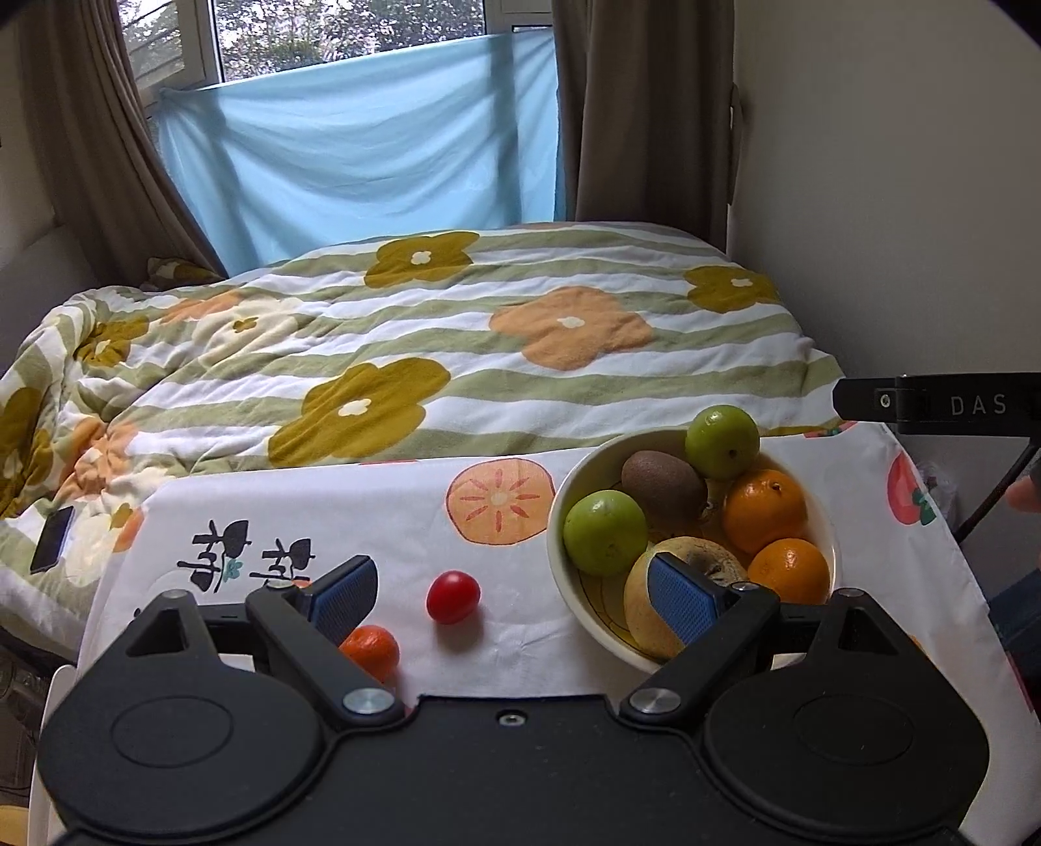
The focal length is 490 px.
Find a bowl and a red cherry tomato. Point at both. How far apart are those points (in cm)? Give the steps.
Bowl: at (594, 600), depth ≈ 28.1 cm
Red cherry tomato: at (453, 595), depth ≈ 28.4 cm
Difference in the image plane ≈ 8.5 cm
Depth difference = 28.4 - 28.1 = 0.3 cm
Straight-line distance = √(difference in the image plane² + depth difference²) = √(8.5² + 0.3²) = 8.5 cm
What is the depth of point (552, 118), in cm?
125.0
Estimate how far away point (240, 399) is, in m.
0.789
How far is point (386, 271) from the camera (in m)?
1.081
